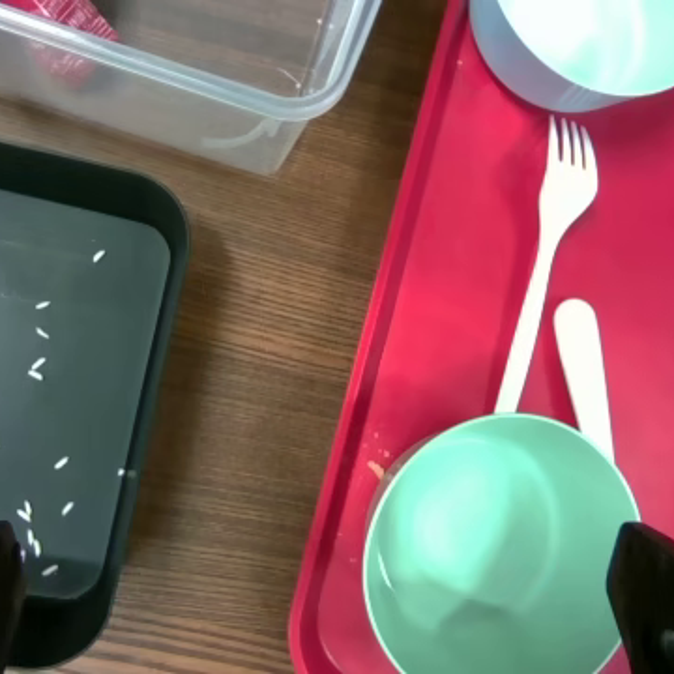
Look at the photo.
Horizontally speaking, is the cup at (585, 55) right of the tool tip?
Yes
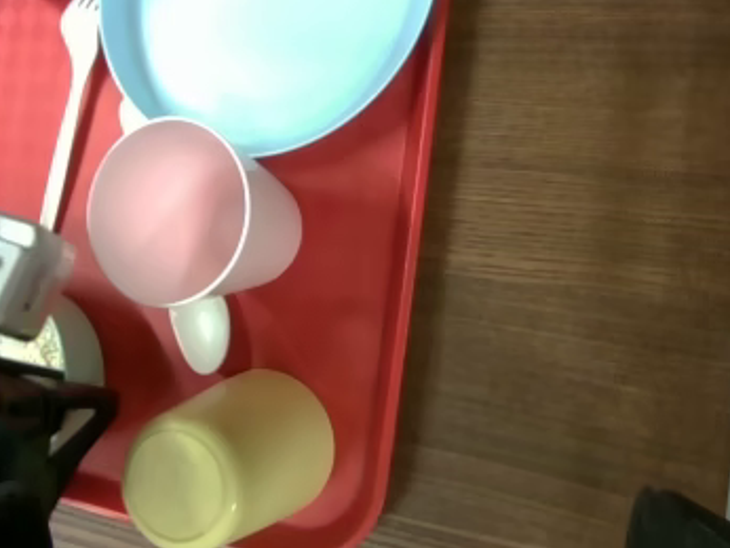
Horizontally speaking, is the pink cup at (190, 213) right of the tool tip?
No
